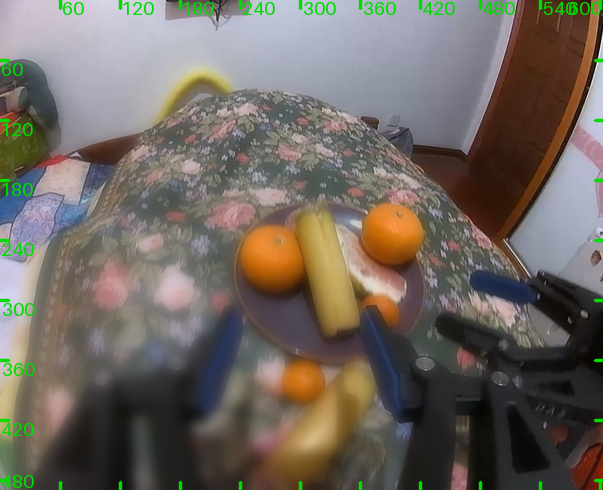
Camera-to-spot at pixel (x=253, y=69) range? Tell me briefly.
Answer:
Maybe 117.6 centimeters.
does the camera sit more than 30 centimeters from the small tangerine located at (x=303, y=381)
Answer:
nope
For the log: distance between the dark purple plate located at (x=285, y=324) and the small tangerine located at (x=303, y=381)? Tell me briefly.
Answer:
Approximately 6.0 centimeters.
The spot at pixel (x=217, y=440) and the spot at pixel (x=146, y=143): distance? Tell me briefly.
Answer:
Straight line: 60.9 centimeters.
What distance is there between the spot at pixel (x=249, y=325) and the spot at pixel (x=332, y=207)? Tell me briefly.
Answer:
Somewhere around 17.0 centimeters.
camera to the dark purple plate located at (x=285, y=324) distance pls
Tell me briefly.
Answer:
It's roughly 22.7 centimeters from the lens.
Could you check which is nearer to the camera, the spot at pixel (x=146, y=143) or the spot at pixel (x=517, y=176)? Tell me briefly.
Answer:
The spot at pixel (x=146, y=143), by the look of it.
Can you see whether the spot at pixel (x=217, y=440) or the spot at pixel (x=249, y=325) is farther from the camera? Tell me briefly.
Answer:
Looks like the spot at pixel (x=249, y=325).
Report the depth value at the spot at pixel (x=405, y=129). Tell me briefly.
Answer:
It's roughly 148.6 centimeters from the lens.
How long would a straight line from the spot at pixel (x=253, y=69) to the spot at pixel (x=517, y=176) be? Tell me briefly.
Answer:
It comes to 192.3 centimeters.
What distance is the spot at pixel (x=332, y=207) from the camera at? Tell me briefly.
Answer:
Estimated at 32.0 centimeters.
